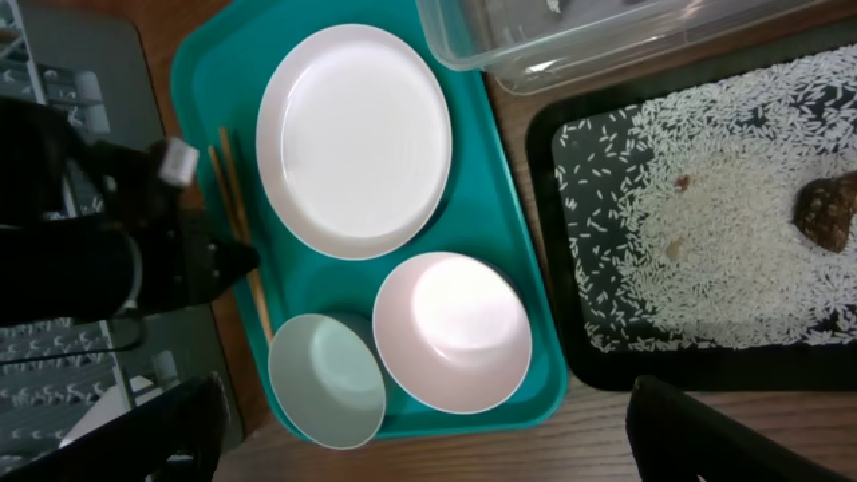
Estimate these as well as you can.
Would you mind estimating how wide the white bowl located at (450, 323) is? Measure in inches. 4.9 in
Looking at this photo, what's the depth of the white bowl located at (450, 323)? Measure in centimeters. It's about 35.2 cm away.
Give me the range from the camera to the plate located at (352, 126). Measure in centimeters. The camera is 36.3 cm from the plate located at (352, 126).
